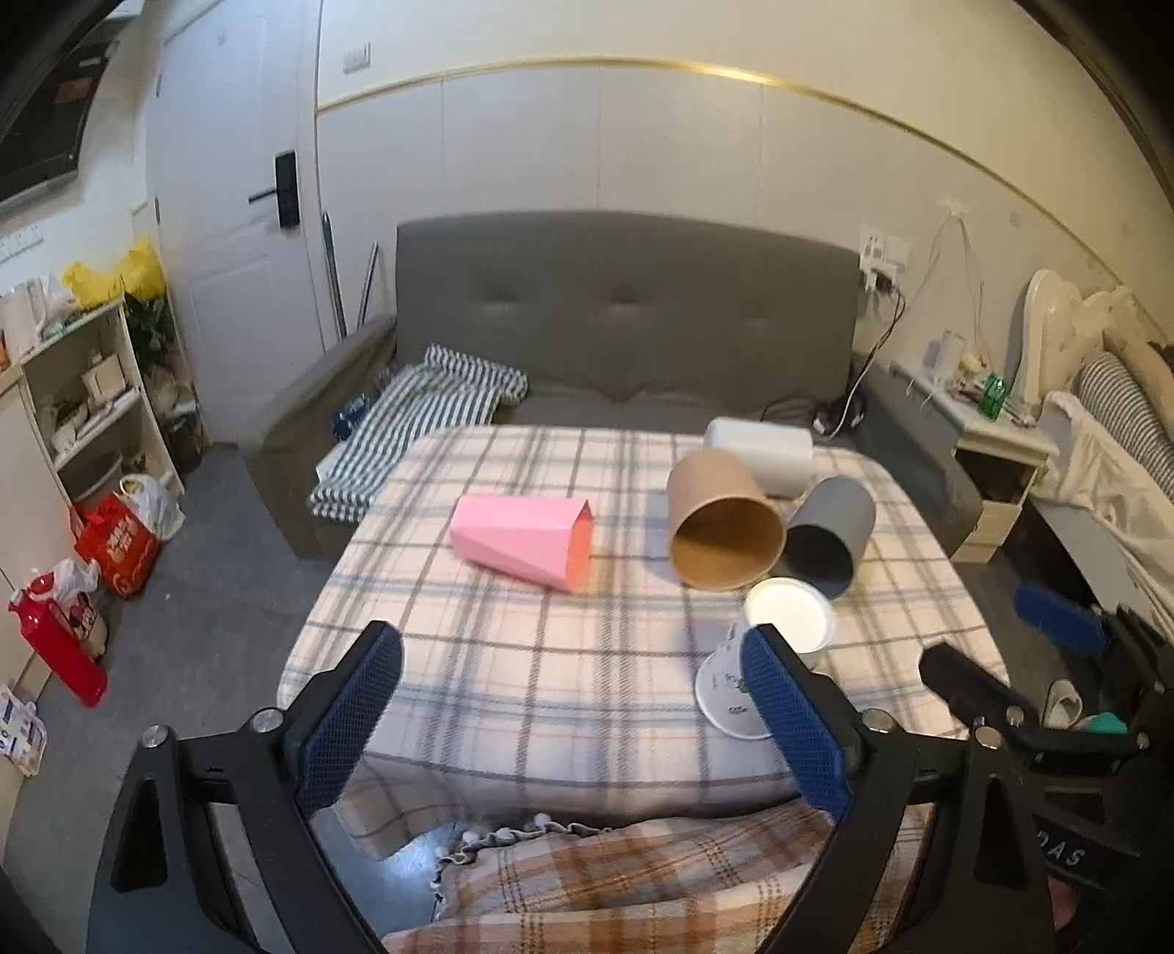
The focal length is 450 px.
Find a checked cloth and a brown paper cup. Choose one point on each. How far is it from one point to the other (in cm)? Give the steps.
Checked cloth: at (532, 697), depth: about 25.9 cm
Brown paper cup: at (727, 534), depth: about 37.0 cm
Gap in the image plane: about 18.2 cm
Depth gap = 37.0 - 25.9 = 11.1 cm
Distance = sqrt(gap in the image plane^2 + depth gap^2) = sqrt(18.2^2 + 11.1^2) = 21.3 cm
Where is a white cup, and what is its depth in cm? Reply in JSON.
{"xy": [797, 607], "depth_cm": 21.6}
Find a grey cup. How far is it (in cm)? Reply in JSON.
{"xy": [833, 525], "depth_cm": 28.8}
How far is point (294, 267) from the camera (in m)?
1.06
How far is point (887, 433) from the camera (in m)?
0.79
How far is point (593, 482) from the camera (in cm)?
44.1
